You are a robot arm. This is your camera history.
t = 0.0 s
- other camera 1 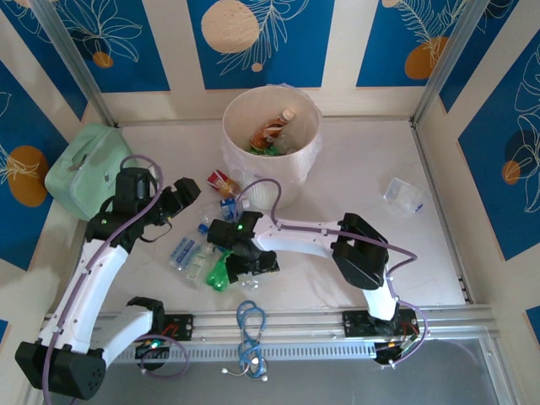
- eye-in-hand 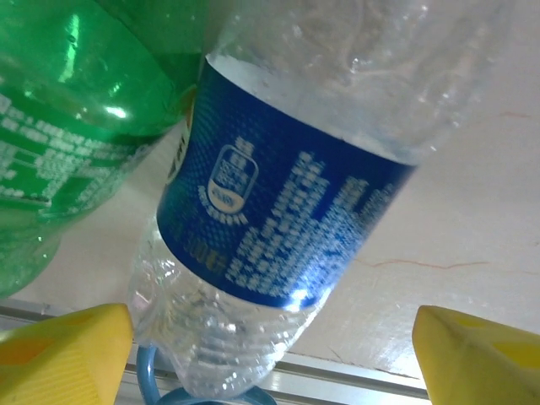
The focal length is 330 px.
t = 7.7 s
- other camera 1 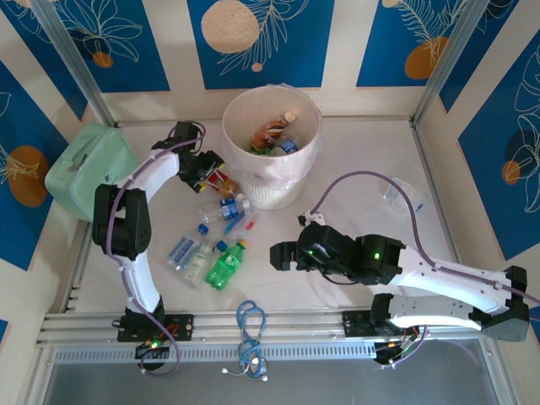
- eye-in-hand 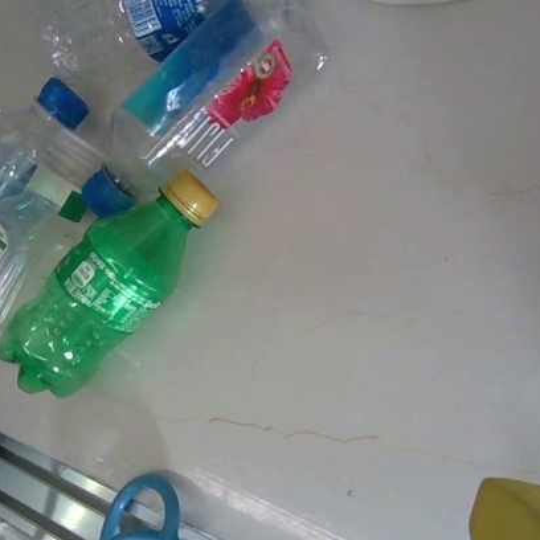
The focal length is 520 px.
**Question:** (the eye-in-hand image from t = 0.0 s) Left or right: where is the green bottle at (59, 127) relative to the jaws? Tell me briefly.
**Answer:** Left!

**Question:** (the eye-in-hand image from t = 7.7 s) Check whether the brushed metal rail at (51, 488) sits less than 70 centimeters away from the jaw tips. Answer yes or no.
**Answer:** Yes

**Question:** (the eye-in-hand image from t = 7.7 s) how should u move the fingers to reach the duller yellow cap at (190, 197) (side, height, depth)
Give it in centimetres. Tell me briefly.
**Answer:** Estimate: 1.2 centimeters left, 0.4 centimeters up and 21.1 centimeters forward.

